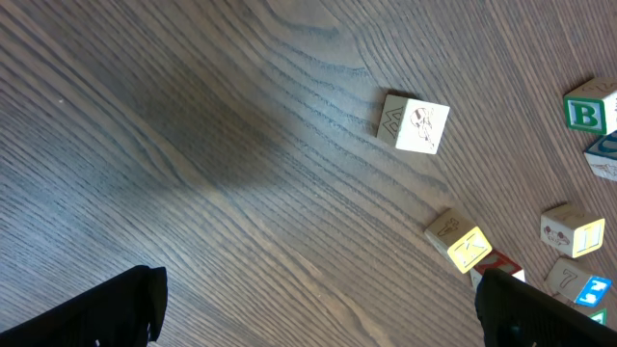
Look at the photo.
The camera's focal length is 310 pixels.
Q: Assuming grippers parked at each side edge of the image and the closer one picks things up, will the right gripper pick up the cream cube located at column 412, row 124?
A: yes
Q: If the goal is to get the cream cube located at column 412, row 124 nearer the photo's vertical midline, should I tap its right or left side?
A: right
